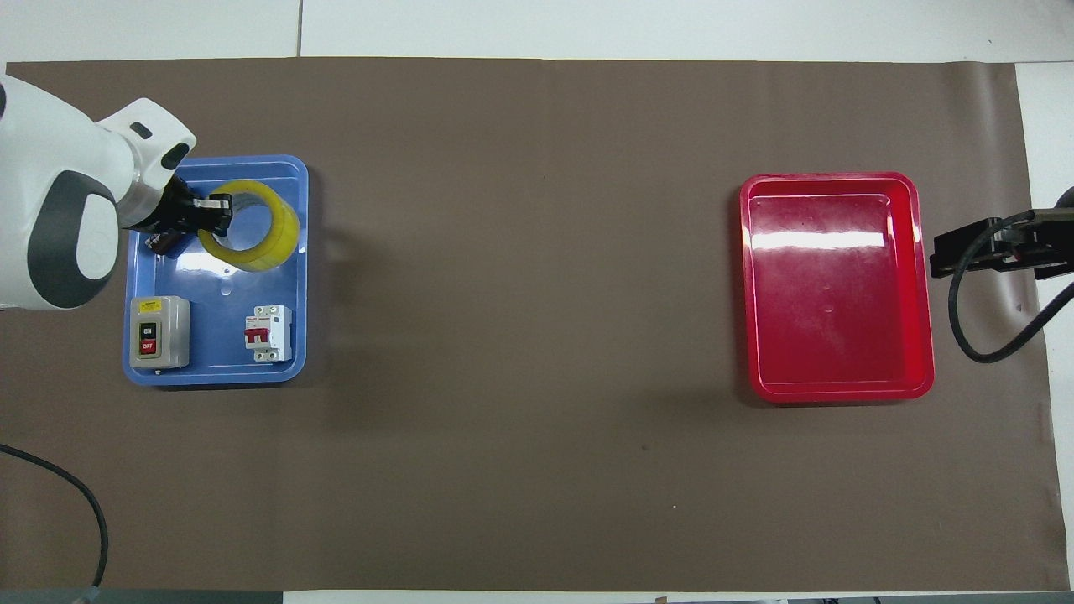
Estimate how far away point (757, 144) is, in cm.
88.3
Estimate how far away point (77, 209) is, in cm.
44.9
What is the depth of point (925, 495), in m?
0.823
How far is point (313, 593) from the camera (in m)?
0.811
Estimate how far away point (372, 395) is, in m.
0.843
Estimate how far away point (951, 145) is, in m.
0.883
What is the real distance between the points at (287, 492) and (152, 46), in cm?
72.8
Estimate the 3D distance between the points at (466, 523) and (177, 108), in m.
0.767
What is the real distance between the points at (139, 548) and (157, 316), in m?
0.328
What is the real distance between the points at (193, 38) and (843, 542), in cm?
124.7
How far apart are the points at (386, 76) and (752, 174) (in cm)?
58.2
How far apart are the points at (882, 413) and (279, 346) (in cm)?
86.7
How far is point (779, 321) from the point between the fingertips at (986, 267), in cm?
34.4
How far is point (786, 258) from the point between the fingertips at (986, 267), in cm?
34.8
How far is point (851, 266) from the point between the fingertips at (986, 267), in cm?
34.8
